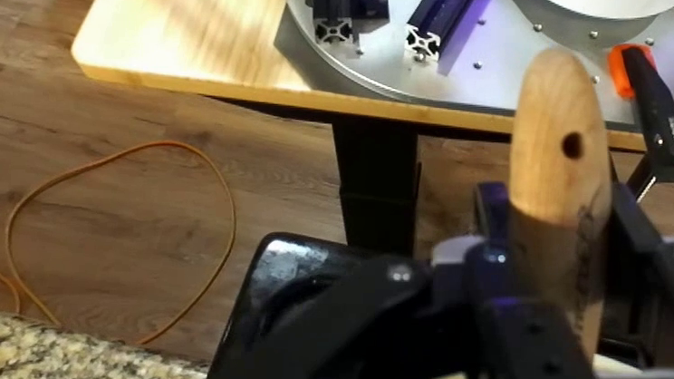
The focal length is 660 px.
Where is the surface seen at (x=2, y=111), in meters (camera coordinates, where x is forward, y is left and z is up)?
(1.539, 0.704, 0.170)

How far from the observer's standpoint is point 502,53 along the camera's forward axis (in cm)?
43.7

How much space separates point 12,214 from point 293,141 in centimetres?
55.8

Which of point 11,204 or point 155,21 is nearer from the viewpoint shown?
point 155,21

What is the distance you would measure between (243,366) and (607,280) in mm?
86

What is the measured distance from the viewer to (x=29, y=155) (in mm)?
1481

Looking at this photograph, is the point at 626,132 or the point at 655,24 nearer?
the point at 626,132

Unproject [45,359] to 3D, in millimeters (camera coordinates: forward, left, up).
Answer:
(405, 160, -95)

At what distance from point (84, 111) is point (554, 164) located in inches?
59.39

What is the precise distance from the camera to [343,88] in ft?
1.45

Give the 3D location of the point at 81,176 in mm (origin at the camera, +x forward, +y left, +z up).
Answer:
(1449, 512, 29)

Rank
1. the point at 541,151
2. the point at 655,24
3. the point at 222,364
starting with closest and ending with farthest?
the point at 541,151, the point at 222,364, the point at 655,24

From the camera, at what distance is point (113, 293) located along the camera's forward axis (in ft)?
4.35

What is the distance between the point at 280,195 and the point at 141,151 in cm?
31.2

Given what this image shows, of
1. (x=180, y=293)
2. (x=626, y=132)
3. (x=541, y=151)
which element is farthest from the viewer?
(x=180, y=293)

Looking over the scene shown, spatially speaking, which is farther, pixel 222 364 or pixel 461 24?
pixel 461 24

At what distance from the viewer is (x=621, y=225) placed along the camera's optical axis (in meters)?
0.14

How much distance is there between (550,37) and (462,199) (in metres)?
0.95

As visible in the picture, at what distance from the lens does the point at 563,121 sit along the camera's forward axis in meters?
0.14

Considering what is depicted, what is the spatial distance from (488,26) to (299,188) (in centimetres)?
97.5

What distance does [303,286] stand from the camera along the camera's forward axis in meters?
0.35

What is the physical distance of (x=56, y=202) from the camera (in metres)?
1.42

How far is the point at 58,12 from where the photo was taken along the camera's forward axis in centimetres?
167.1
